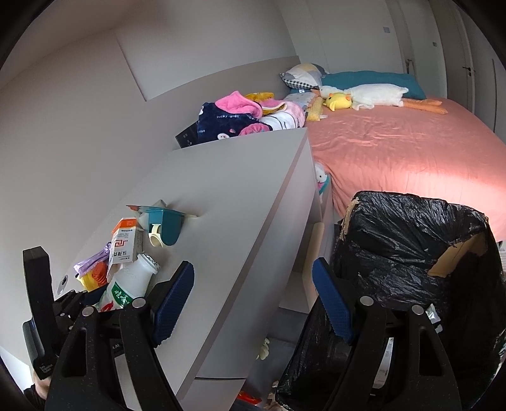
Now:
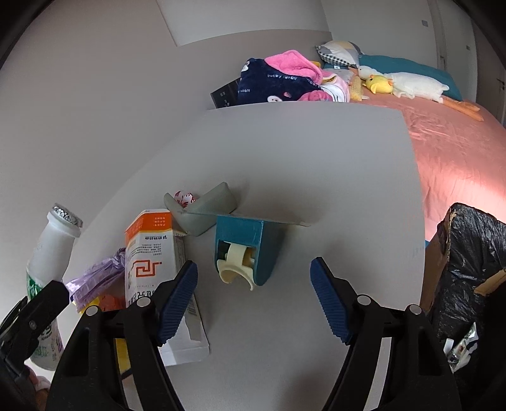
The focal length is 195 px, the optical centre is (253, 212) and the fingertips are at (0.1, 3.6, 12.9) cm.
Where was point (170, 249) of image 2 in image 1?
[133, 235]
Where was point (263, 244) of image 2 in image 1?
[163, 222]
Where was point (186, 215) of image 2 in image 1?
[141, 217]
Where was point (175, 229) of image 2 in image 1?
[137, 226]
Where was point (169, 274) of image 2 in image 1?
[130, 245]
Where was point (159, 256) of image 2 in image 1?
[126, 238]
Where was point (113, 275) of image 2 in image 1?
[104, 256]
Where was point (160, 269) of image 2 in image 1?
[126, 243]
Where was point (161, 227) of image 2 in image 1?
[130, 225]
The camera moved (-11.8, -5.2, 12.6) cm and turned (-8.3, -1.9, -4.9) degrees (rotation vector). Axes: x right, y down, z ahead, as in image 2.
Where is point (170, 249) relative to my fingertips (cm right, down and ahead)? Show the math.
Same point in image 1: (133, 235)
Lens distortion: significant, but it mostly cancels in the depth
Corrected for the turn = (133, 235) rotated by (8.3, 1.9, 4.9) degrees = (142, 197)
Parallax in y = 197 − 249 = -52 px
Pixels from centre = 197 − 212 = -15 px
Depth = (focal length × move down − pixels from centre × move ahead) / parallax = (195 × (-5.2) − (-15) × 12.6) / (-52) = (-1014 − (-189)) / (-52) = -825 / (-52) = 15.9 cm
Right of the camera ≈ -7.3 cm
Down from the camera ≈ 3.3 cm
From the fingertips = (right, down, depth) − fingertips = (-7.3, 3.3, 15.9) − (0.1, 3.6, 12.9) = (-7.4, -0.3, 3.0) cm
Would closing now pinch that exact spot? no
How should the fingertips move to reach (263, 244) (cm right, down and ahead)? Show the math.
Same point in image 1: (163, 222)
Lens distortion: too large to triangulate
Estimated depth ≈ 12.1 cm
Right of the camera = (x − centre x) × depth / focal length = (263 − 253) × 12.1 / 195 = 0.6 cm
Down from the camera = (y − centre y) × depth / focal length = (244 − 212) × 12.1 / 195 = 2.0 cm
From the fingertips = (right, down, depth) − fingertips = (0.6, 2.0, 12.1) − (0.1, 3.6, 12.9) = (0.5, -1.6, -0.8) cm
Would closing now pinch that exact spot? no
